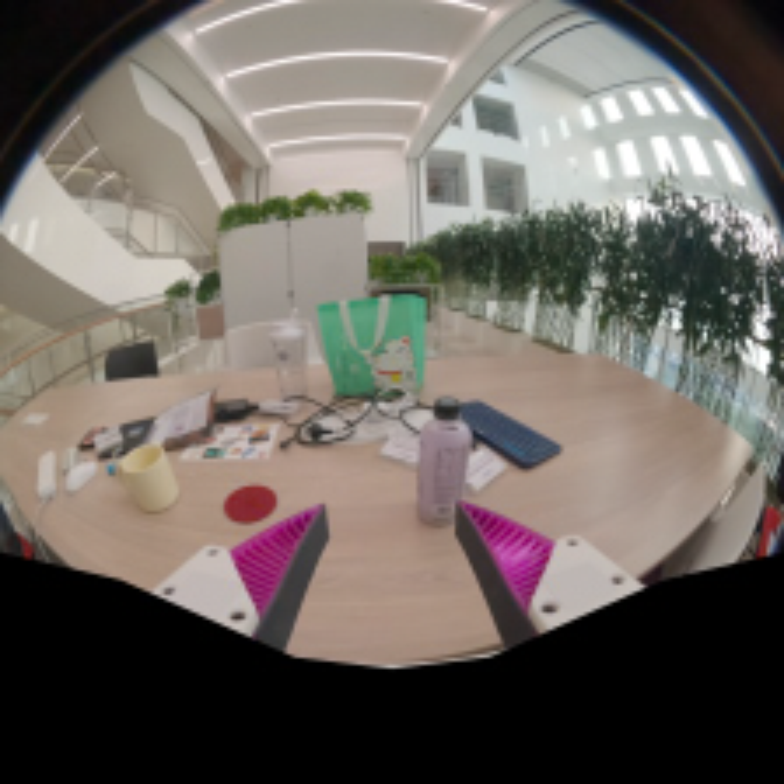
How wide should I open the fingers to get around the green bag located at <365, 348>? Reply in plain English.
=> My estimate is 25.5cm.
The cream cup located at <148, 477> to the light wooden table located at <596, 439>, how far? Reply in plain English.
=> Close to 85.9cm.
I'd like to know the distance between the lid located at <446, 407> and the green bag located at <365, 348>. Reply in plain English.
=> Around 44.6cm.
Who is nearer to the camera, the red round coaster located at <250, 505> or the light wooden table located at <596, 439>? Reply in plain English.
=> The red round coaster, I think.
